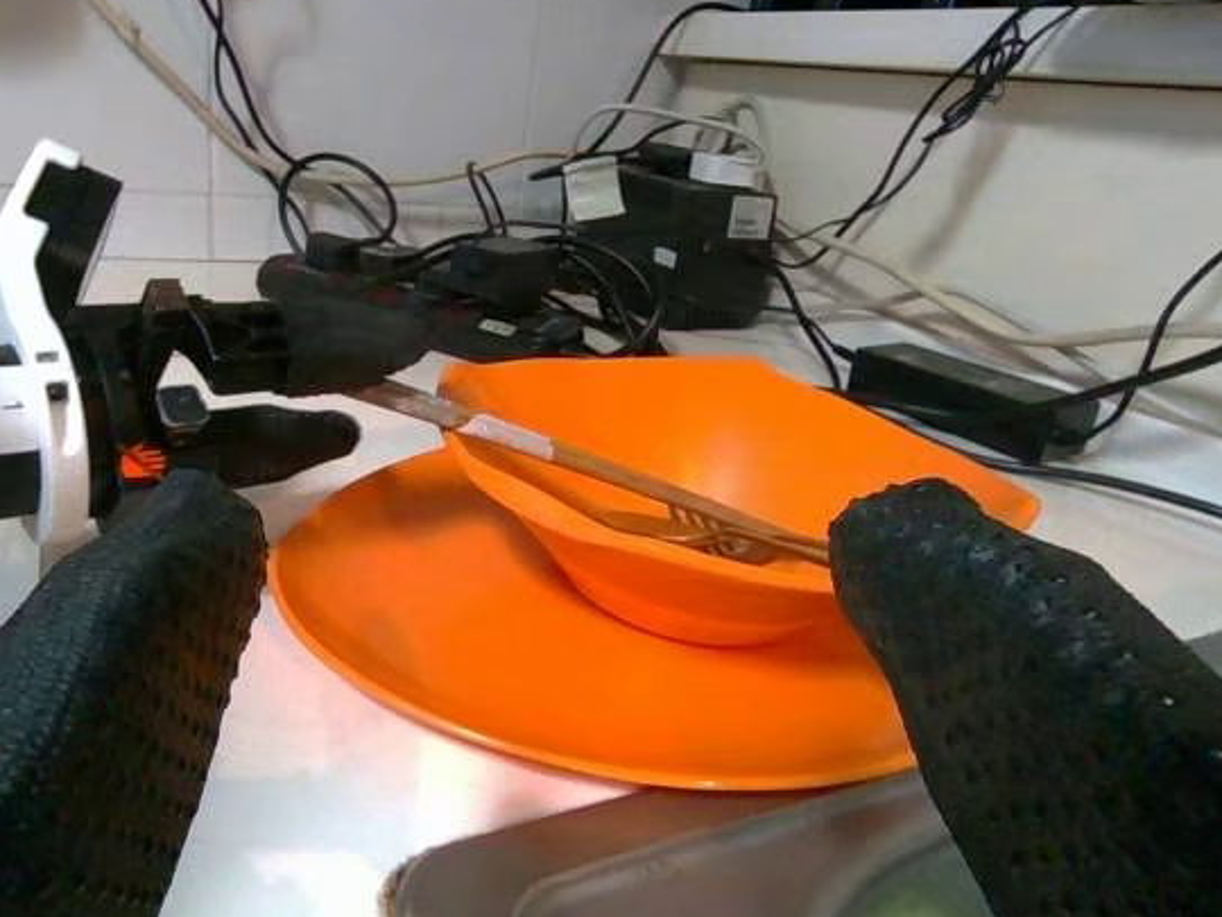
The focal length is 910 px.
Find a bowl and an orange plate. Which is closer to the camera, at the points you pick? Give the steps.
Bowl: pixel (734, 431), depth: about 38.7 cm
Orange plate: pixel (410, 585), depth: about 31.0 cm
Depths: 31.0 < 38.7
Answer: orange plate
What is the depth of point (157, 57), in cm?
68.9
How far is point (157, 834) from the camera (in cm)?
7.1
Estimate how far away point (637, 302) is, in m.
0.690
